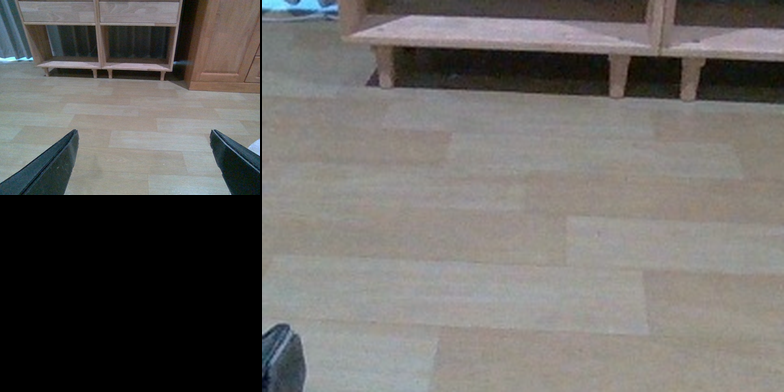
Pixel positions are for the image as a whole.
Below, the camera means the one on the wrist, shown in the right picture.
> is the surface at 492,230 behind the surface at 738,361 depth-wise
yes
> Depth reading at the surface at 460,361? I need it in meters.
0.815 meters
> Is the surface at 289,355 nearer to the point the photo was taken from than the surface at 616,44?
yes
> Is the gap between the camera and the surface at 678,148 smaller than 0.5 meters?
no
> Would you say the surface at 268,277 lies more than 2 meters from where the camera is?
no
